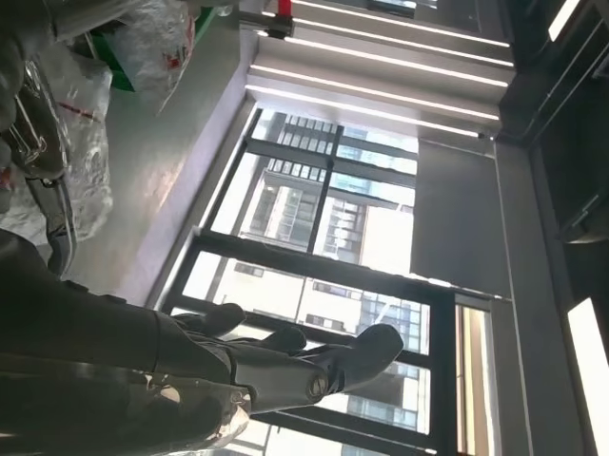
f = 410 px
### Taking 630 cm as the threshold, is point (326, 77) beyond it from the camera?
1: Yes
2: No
2: No

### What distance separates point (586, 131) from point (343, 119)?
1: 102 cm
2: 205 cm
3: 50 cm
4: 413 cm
2: 205 cm

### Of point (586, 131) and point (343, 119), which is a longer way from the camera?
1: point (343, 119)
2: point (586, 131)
1: point (343, 119)

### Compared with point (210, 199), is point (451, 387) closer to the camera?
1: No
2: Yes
2: Yes

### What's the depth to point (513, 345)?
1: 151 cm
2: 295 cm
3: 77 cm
2: 295 cm

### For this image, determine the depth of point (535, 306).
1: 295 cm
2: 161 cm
1: 295 cm

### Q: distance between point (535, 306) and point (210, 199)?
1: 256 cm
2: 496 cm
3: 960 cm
1: 256 cm

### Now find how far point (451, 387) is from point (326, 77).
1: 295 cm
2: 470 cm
1: 295 cm

